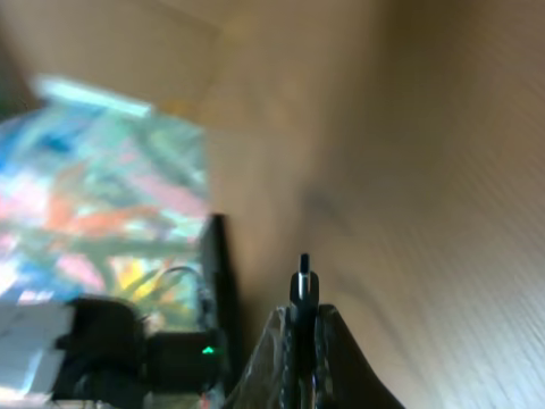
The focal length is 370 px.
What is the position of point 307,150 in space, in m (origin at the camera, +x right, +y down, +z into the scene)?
(0.033, -0.051, 0.344)

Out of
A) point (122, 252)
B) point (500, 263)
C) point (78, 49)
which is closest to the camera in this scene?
point (500, 263)

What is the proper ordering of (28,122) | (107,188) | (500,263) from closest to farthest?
(500,263) < (28,122) < (107,188)

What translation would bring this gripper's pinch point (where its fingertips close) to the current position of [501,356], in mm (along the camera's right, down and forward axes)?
(93, 31, 57)

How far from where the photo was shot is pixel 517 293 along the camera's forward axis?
0.494 ft

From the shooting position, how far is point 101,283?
1180 millimetres

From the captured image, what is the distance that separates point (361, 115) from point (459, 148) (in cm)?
9.8

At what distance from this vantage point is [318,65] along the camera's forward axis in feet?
1.163

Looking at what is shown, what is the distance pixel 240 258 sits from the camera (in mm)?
445

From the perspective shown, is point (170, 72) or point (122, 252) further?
point (122, 252)

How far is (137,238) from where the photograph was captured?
42.15 inches

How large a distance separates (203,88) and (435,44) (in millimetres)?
635

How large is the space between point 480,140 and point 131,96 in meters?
0.742

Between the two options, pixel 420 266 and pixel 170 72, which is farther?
pixel 170 72

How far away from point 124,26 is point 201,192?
433 mm

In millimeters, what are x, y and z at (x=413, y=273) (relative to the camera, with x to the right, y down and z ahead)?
(80, 39, 203)

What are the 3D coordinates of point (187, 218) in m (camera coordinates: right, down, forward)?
(-0.236, 0.040, 1.052)

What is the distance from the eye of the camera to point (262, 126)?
45.7 centimetres

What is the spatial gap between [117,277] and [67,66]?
2.226 ft

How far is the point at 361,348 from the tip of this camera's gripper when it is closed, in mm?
156

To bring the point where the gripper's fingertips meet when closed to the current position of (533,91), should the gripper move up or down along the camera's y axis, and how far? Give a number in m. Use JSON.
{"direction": "up", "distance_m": 0.086}

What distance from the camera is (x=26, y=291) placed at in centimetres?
114.2

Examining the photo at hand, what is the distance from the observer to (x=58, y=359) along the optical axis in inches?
11.89

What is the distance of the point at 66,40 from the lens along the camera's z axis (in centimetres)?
68.6

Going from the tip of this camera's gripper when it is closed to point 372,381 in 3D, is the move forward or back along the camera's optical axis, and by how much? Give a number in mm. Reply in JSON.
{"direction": "back", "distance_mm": 35}

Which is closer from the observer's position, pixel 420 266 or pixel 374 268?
pixel 420 266

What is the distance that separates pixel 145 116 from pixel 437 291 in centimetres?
76.1
